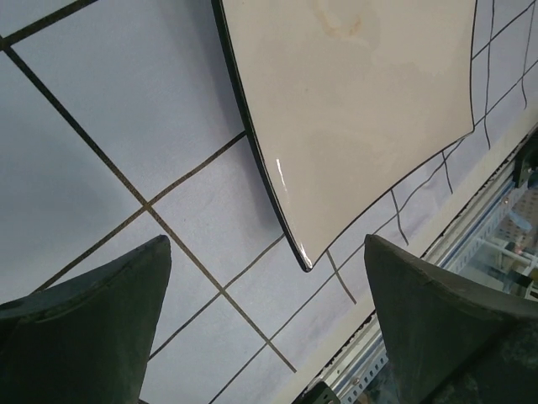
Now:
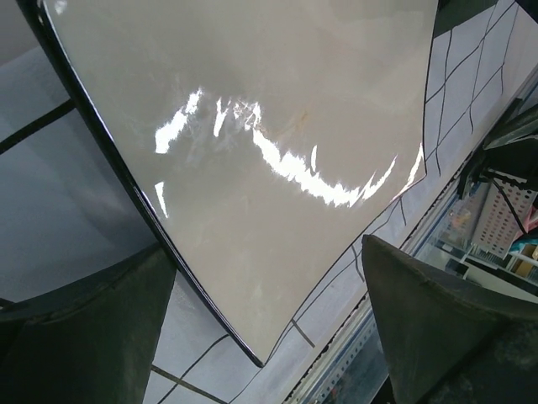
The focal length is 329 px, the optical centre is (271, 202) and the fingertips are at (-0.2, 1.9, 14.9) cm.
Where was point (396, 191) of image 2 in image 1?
[440, 143]
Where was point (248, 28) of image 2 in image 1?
out of view
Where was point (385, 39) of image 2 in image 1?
out of view
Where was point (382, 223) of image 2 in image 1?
[425, 181]
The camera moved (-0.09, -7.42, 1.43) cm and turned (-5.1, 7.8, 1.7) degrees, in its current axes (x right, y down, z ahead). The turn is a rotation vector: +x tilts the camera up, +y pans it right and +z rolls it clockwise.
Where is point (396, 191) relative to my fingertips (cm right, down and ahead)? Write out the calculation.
Same point in image 1: (440, 143)
Lens distortion: small
Corrected for the turn = (440, 143) rotated by (5.1, -7.8, -1.7) degrees = (387, 112)
Disparity in y = 112 - 191 = -79 px
Pixels from centre = 112 - 202 = -90 px
Depth = (focal length * move down - pixels from centre * move ahead) / disparity = (329 * (-7.42) - (-90) * 1.43) / (-79) = (-2441.18 - (-128.7)) / (-79) = -2312.48 / (-79) = 29.3 cm
Right of the camera = (x - centre x) * depth / focal length = (396 - 271) * 29.3 / 329 = 11.1 cm
Down from the camera = (y - centre y) * depth / focal length = (191 - 202) * 29.3 / 329 = -1.0 cm
Offset = (right, down, depth) - fingertips = (11.1, -1.0, 29.3) - (-0.2, 1.9, 14.9) = (11.3, -2.9, 14.4) cm
Is that point where the fingertips would close? no
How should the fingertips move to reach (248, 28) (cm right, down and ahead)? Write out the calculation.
Same point in image 1: out of view, so can't triangulate
Estimated depth ≈ 13.1 cm
Right of the camera = (x - centre x) * depth / focal length = (248 - 271) * 13.1 / 329 = -0.9 cm
Down from the camera = (y - centre y) * depth / focal length = (28 - 202) * 13.1 / 329 = -6.9 cm
Offset = (right, down, depth) - fingertips = (-0.9, -6.9, 13.1) - (-0.2, 1.9, 14.9) = (-0.7, -8.8, -1.8) cm
Is that point where the fingertips would close? no
